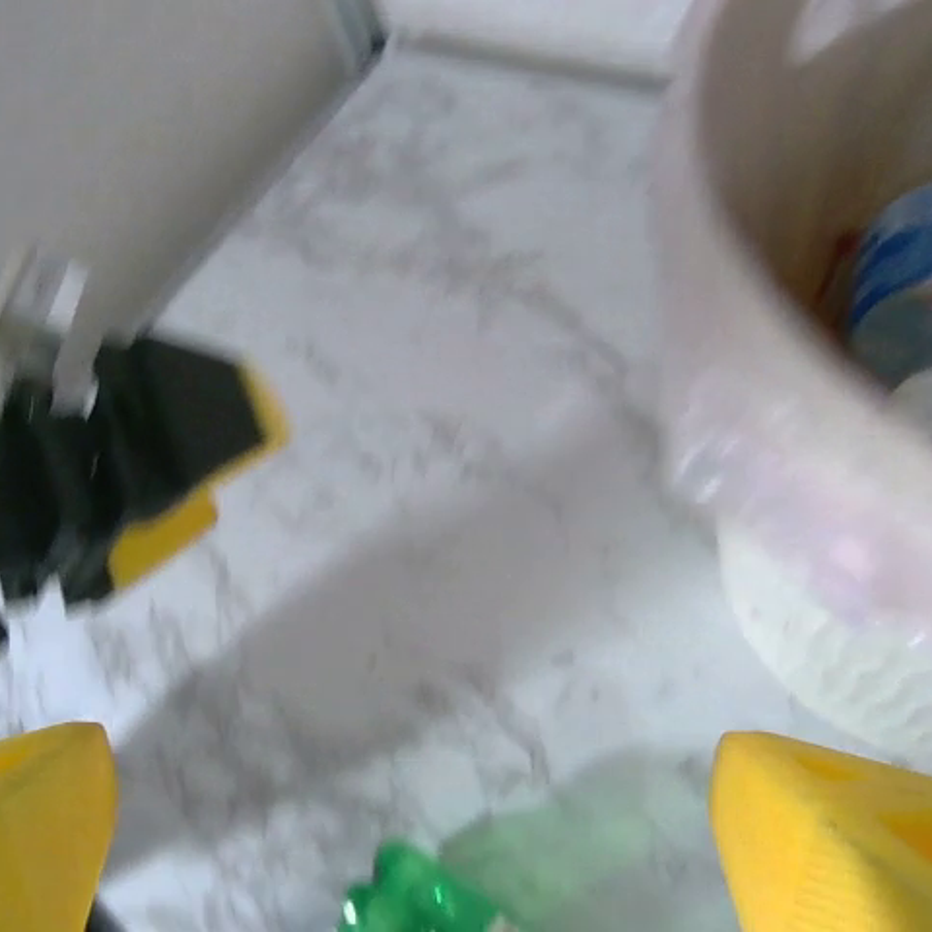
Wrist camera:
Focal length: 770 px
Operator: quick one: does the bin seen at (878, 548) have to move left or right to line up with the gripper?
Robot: left
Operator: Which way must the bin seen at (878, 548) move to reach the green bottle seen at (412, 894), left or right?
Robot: left
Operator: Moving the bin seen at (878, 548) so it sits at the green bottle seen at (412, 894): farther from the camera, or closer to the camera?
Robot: farther
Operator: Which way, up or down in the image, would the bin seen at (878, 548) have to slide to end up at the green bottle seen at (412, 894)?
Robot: down
